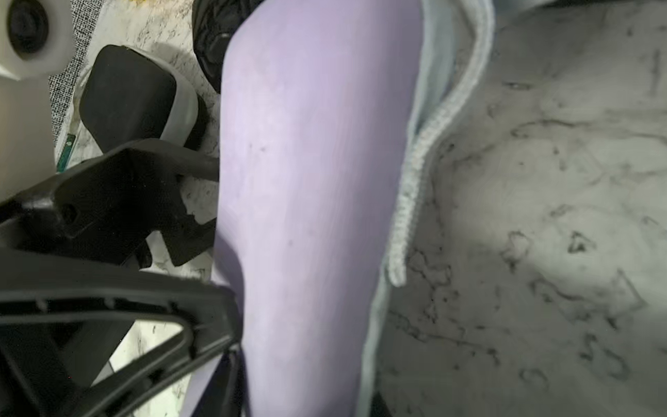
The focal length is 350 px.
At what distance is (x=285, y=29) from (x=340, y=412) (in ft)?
0.222

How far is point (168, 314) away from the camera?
89 millimetres

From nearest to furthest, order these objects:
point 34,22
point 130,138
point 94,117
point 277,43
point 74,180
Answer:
point 277,43 < point 34,22 < point 74,180 < point 130,138 < point 94,117

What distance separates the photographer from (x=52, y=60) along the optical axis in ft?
0.338

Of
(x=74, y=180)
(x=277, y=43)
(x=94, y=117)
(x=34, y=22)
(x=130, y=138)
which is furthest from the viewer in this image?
(x=94, y=117)

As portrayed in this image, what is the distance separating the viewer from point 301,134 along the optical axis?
6.3 centimetres

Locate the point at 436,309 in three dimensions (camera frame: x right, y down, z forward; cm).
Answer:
(3.2, 3.0, 12.2)

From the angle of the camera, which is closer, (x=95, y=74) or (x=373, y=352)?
(x=373, y=352)

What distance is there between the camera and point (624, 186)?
99 millimetres

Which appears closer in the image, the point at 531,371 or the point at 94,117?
the point at 531,371

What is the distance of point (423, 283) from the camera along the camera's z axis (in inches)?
5.00

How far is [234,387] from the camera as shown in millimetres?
81

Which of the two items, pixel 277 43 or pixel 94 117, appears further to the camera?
pixel 94 117

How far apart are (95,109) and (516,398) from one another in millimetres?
331

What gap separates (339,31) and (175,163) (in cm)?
12.1

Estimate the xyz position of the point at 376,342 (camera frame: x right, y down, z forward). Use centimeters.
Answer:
(0.8, 2.4, 7.1)

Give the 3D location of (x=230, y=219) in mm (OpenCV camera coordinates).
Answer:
(-25, 2, 81)

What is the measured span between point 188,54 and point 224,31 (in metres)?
0.156

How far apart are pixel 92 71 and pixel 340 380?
1.180 feet

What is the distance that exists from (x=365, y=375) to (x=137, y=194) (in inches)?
5.51

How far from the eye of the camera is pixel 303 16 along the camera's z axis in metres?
0.061

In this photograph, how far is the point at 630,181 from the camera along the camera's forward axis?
0.324 feet

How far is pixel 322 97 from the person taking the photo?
0.200 feet
